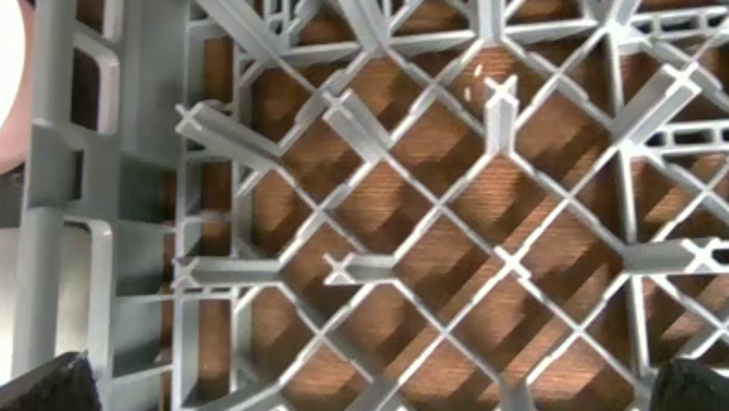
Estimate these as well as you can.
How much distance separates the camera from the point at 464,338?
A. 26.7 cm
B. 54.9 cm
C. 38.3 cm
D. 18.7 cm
A
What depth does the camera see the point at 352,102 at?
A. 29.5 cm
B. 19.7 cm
B
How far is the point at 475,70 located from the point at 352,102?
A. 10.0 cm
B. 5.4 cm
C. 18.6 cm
A
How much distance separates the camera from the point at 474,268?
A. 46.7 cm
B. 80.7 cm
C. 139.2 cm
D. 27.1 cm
D
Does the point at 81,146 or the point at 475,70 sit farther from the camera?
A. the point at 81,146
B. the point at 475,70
B
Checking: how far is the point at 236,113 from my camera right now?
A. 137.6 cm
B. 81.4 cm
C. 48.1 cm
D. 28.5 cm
D
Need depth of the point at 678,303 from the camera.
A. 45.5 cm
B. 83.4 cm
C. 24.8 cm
C
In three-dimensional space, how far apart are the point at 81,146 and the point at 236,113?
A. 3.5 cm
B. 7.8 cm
B
